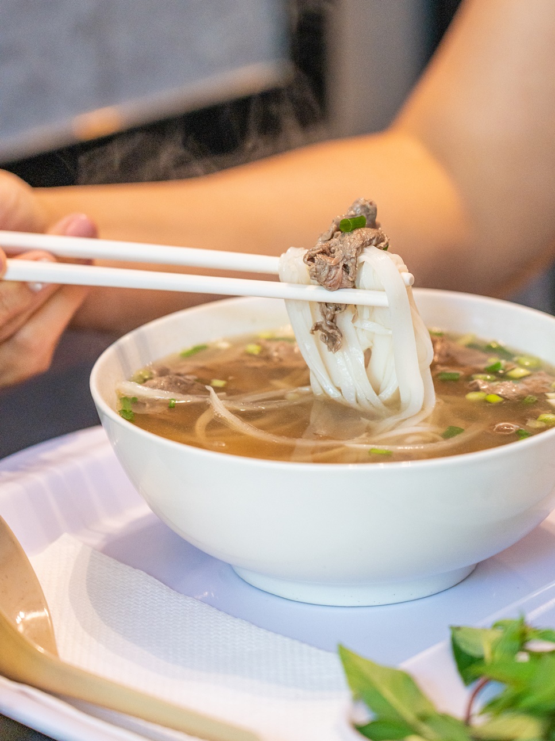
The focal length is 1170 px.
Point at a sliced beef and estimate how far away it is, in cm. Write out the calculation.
Location: (340, 263)
Edge pixels: (321, 339), (361, 198)
Span in the image = sqrt((361 - 321)^2 + (339 - 198)^2) = 147 px
True span: about 5.7 cm
Distance from the camera = focal length * true span / span in the image = 1170 * 5.7 / 147 = 45.4 cm
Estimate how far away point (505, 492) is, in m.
0.39
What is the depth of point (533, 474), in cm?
39.4
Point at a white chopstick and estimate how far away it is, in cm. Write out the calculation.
Location: (184, 283)
Edge pixels: (7, 271), (385, 298)
Span in the image = sqrt((385 - 7)^2 + (298 - 271)^2) = 379 px
True span: about 14.7 cm
Distance from the camera = focal length * true span / span in the image = 1170 * 14.7 / 379 = 45.4 cm
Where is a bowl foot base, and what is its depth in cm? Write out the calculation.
Location: (355, 591)
Edge pixels: (244, 579), (470, 573)
Span in the image = sqrt((470 - 244)^2 + (579 - 573)^2) = 226 px
True span: about 8.1 cm
Distance from the camera = focal length * true span / span in the image = 1170 * 8.1 / 226 = 41.9 cm
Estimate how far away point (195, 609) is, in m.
0.42
